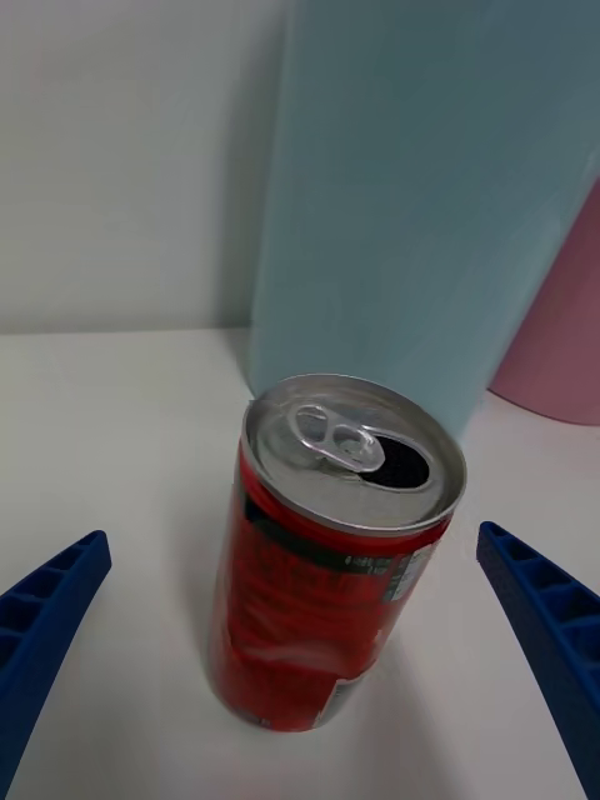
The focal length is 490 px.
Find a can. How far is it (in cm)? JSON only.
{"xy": [331, 509], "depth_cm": 9.7}
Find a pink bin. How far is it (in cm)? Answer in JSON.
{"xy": [555, 359], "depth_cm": 31.7}
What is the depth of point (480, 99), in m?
0.170
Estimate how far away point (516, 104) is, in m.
0.171
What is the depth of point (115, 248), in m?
0.297
